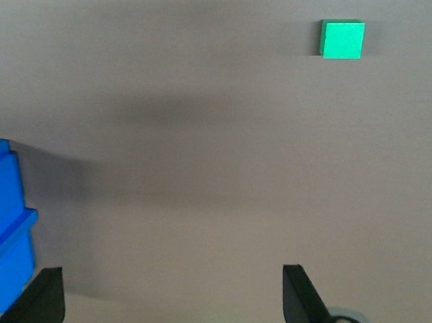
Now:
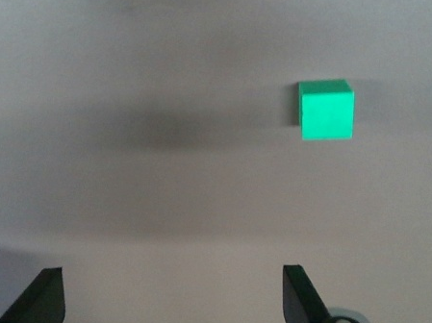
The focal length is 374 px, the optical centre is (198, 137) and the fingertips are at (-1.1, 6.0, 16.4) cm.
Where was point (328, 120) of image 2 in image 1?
[343, 44]
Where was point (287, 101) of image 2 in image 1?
[312, 34]
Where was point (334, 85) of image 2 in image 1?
[349, 20]
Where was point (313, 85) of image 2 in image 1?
[333, 20]
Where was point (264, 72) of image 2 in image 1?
[295, 12]
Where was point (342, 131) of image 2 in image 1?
[353, 53]
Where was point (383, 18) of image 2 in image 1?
out of view
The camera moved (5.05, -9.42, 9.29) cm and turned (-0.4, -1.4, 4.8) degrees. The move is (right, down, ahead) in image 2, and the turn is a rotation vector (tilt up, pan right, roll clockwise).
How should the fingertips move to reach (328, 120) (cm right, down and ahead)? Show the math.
Same point in image 1: (343, 44)
Lens distortion: small
Corrected for the turn = (343, 44) rotated by (0.4, 1.4, -4.8) degrees = (345, 28)
Shift in y = 28 - 120 = -92 px
Pixels from centre = 28 - 137 = -109 px
Depth = (focal length * move down - pixels from centre * move ahead) / shift = (374 * (-9.42) - (-109) * 9.29) / (-92) = (-3523.08 - (-1012.61)) / (-92) = -2510.47 / (-92) = 27.3 cm
Right of the camera = (x - centre x) * depth / focal length = (328 - 198) * 27.3 / 374 = 9.5 cm
Down from the camera = (y - centre y) * depth / focal length = (120 - 137) * 27.3 / 374 = -1.2 cm
Offset = (right, down, depth) - fingertips = (9.5, -1.2, 27.3) - (-1.1, 6.0, 16.4) = (10.6, -7.2, 10.9) cm
If I closed now, would that point be between the fingertips? no
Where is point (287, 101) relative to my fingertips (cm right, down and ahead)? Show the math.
Same point in image 1: (312, 34)
Lens distortion: small
Corrected for the turn = (312, 34) rotated by (0.4, 1.4, -4.8) degrees = (313, 21)
Shift in y = 21 - 101 = -80 px
Pixels from centre = 21 - 137 = -116 px
Depth = (focal length * move down - pixels from centre * move ahead) / shift = (374 * (-9.42) - (-116) * 9.29) / (-80) = (-3523.08 - (-1077.64)) / (-80) = -2445.44 / (-80) = 30.6 cm
Right of the camera = (x - centre x) * depth / focal length = (287 - 198) * 30.6 / 374 = 7.3 cm
Down from the camera = (y - centre y) * depth / focal length = (101 - 137) * 30.6 / 374 = -2.9 cm
Offset = (right, down, depth) - fingertips = (7.3, -2.9, 30.6) - (-1.1, 6.0, 16.4) = (8.4, -8.9, 14.2) cm
If I closed now, would that point be between the fingertips? no
